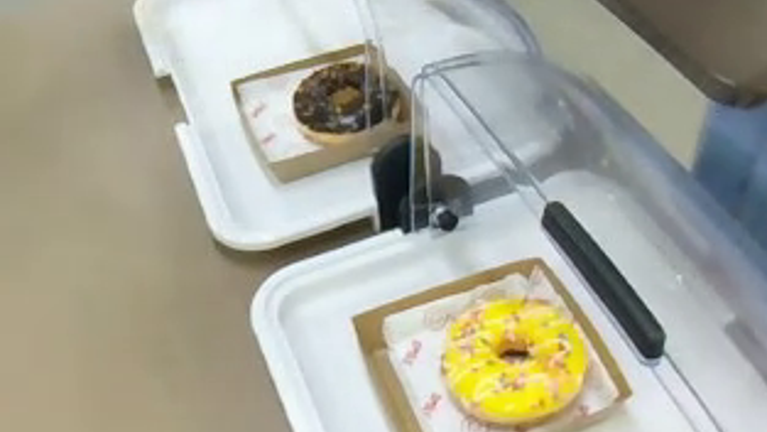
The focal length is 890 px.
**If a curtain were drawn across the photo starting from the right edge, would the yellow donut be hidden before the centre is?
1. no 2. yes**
2. yes

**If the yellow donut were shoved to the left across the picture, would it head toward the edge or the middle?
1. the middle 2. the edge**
1. the middle

